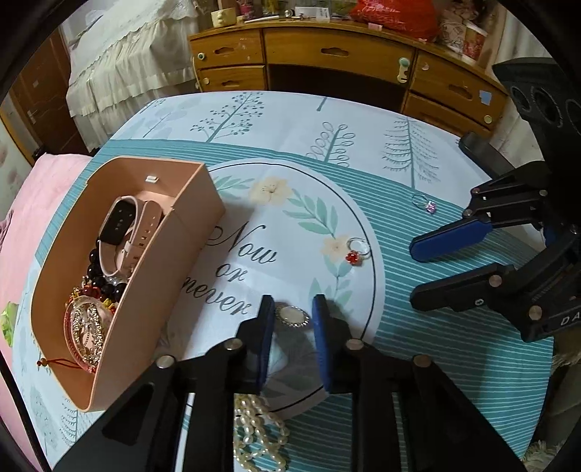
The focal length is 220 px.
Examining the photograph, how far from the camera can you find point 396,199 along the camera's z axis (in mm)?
162

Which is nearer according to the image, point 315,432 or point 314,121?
point 315,432

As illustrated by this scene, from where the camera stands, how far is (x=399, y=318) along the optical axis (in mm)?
121

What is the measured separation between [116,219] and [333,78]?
75.1 centimetres

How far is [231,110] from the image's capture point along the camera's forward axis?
0.796 feet

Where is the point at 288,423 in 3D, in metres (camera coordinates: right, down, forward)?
(0.000, 0.100, 0.097)

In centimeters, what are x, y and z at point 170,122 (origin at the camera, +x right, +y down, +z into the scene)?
(-16.6, -17.5, 24.6)

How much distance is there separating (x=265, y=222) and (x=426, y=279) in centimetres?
12.0

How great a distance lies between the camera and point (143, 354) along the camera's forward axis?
4.18 inches

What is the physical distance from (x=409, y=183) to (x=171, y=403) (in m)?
0.213

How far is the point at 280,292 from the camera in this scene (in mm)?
134

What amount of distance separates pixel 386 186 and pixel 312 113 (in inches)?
5.12

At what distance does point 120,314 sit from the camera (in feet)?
0.280

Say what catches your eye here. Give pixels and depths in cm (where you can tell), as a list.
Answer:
- pink-strapped watch (123, 232): 15.0 cm
- peach jewelry box (120, 261)
- pearl necklace (258, 432)
- red-stone ring (357, 252)
- pink-stone ring (425, 204)
- white oval brooch (291, 315): 12.7 cm

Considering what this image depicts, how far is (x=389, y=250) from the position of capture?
0.143m

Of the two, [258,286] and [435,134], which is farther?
[435,134]

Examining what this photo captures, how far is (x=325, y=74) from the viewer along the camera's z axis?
22.68 inches

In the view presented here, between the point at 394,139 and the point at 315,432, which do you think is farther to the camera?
the point at 394,139
